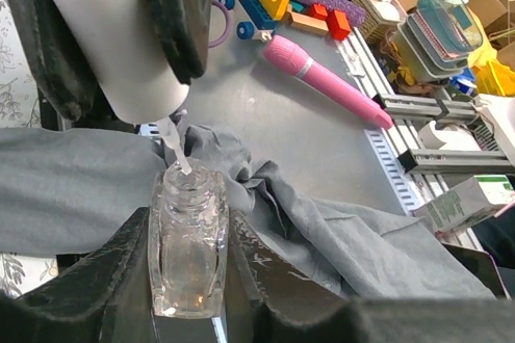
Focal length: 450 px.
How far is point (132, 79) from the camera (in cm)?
7.8
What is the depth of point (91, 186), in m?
0.42
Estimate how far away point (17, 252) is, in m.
0.40
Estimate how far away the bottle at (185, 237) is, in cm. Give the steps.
Actual size ~ 2.1 cm
Opposite edges: (149, 236), (227, 240)
Size in pixels = sqrt((227 - 149)**2 + (240 - 236)**2) = 78 px
Distance from the camera = focal length * actual size / size in pixels = 450 * 2.1 / 78 = 12.1 cm
